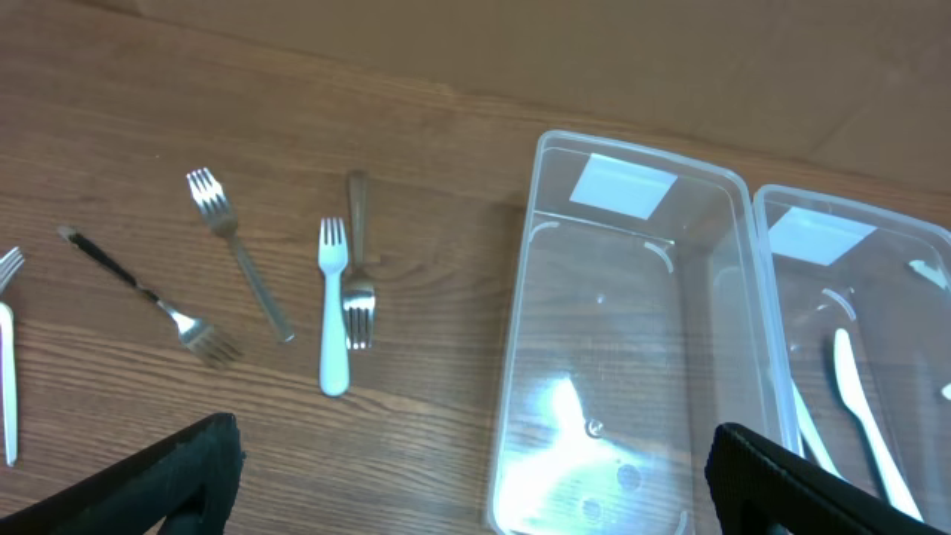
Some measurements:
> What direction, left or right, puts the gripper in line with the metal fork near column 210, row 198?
Left.
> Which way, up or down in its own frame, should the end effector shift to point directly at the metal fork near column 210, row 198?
Down.
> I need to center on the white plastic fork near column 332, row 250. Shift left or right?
Left.
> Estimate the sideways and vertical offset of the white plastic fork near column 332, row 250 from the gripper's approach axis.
Left: 5.1 in and down: 4.0 in.
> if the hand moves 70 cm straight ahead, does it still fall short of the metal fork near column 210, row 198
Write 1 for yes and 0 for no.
0
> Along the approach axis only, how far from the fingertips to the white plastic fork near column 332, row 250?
About 12.6 in.
